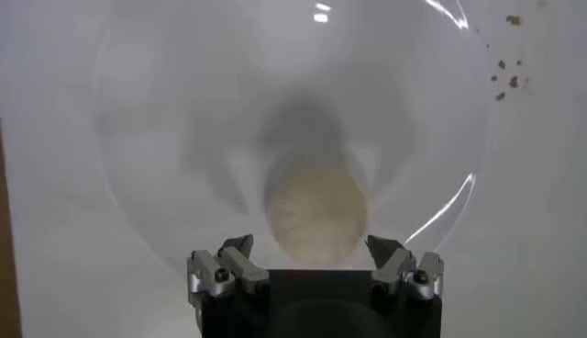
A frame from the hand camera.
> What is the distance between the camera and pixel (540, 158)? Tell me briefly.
28.1 centimeters or so.
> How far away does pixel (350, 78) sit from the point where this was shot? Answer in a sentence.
It's about 25.5 centimeters away.
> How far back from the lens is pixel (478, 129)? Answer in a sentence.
It's about 26.8 centimeters away.
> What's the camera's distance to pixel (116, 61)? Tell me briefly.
Approximately 22.9 centimeters.
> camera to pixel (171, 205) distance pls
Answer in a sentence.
It's about 24.8 centimeters away.
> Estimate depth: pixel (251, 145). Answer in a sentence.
The camera is 25.2 centimeters from pixel (251, 145).
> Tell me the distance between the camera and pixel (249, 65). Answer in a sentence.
I'd estimate 24.7 centimeters.
